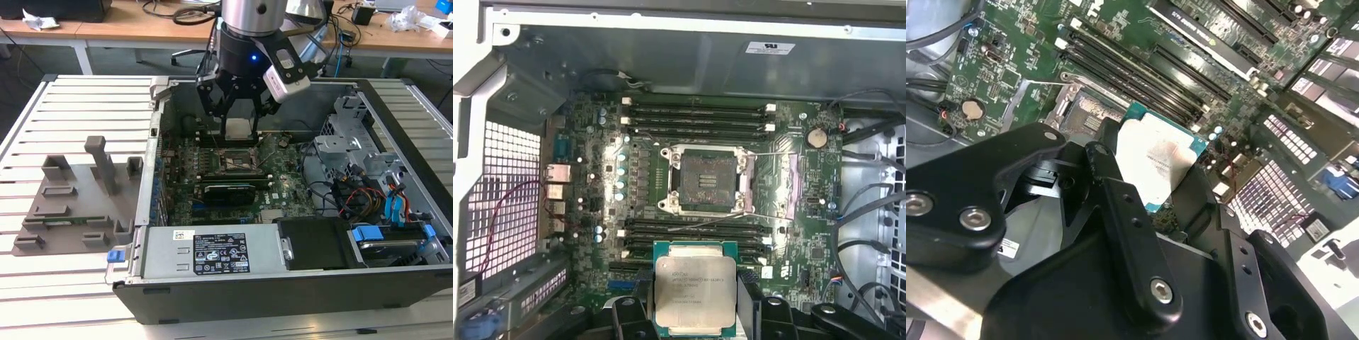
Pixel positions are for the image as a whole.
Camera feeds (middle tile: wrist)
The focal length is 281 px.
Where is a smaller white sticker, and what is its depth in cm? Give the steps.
Location: (769, 48)
Edges: (747, 47), (792, 49)
Apparent size = sqrt((792 - 747)^2 + (49 - 47)^2) = 45 px
True size: about 3.1 cm
Distance = focal length * true size / apparent size = 281 * 3.1 / 45 = 19.4 cm
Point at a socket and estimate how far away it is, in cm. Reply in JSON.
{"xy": [708, 179], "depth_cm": 30.0}
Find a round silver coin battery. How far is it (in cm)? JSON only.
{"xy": [815, 137], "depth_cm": 29.6}
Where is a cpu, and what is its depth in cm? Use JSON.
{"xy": [695, 293], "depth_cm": 14.4}
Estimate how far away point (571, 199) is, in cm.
30.1
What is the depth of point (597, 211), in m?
0.302
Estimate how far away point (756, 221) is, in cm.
30.0
